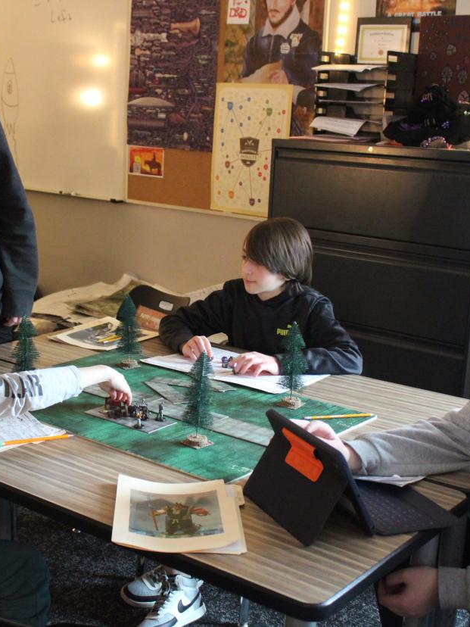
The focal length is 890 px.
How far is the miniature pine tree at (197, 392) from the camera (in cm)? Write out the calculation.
Opposite edges: (200, 354), (200, 432)
Physical span across the line of sight ≈ 17.0 cm
Apparent span = 432 - 354 = 78 px
Distance from the camera = focal length * physical span / apparent span = 890 * 17.0 / 78 = 194.0 cm
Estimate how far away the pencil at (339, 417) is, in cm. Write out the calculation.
Opposite edges: (304, 418), (374, 414)
Physical span across the line of sight ≈ 16.1 cm
Apparent span = sqrt((374 - 304)^2 + (418 - 414)^2) = 70 px
Distance from the camera = focal length * physical span / apparent span = 890 * 16.1 / 70 = 204.7 cm
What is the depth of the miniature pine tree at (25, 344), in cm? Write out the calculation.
Opposite edges: (27, 317), (25, 371)
Physical span across the line of sight ≈ 14.2 cm
Apparent span = sqrt((27 - 25)^2 + (371 - 317)^2) = 54 px
Distance from the camera = focal length * physical span / apparent span = 890 * 14.2 / 54 = 234.0 cm
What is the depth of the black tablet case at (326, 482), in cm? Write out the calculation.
Opposite edges: (266, 413), (455, 522)
Physical span across the line of sight ≈ 37.2 cm
Apparent span = sqrt((455 - 266)^2 + (522 - 413)^2) = 218 px
Distance from the camera = focal length * physical span / apparent span = 890 * 37.2 / 218 = 151.9 cm
